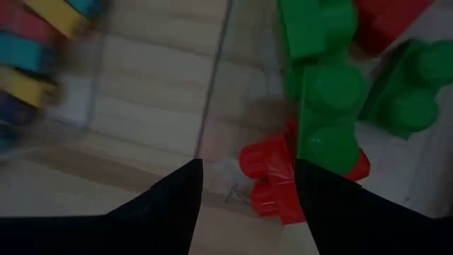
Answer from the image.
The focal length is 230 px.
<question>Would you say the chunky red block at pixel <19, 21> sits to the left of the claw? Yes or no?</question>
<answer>yes</answer>
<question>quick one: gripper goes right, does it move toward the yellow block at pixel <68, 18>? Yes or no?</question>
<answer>no</answer>
